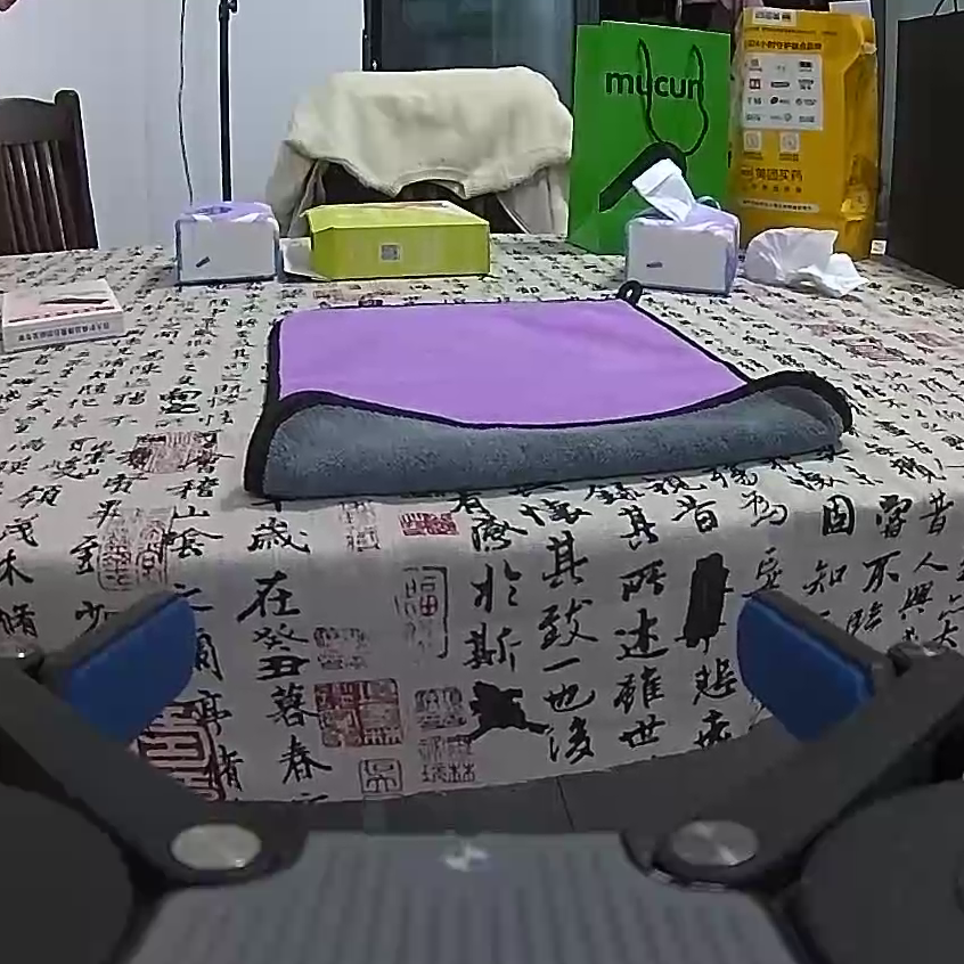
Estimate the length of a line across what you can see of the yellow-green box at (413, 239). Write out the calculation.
Physical size: about 17.3 cm
Endpoints: (311, 242), (488, 237)
Size in the image = sqrt((488 - 311)^2 + (242 - 237)^2) = 177 px
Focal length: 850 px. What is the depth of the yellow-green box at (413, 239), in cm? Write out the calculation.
Depth = focal length * physical size / size in the image = 850 * 17.3 / 177 = 83.1 cm
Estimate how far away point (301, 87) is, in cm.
214.4
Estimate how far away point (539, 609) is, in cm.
34.0
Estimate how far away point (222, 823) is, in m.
0.06
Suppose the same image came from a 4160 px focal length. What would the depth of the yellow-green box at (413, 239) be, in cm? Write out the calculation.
Depth = focal length * physical size / size in the image = 4160 * 17.3 / 177 = 406.6 cm
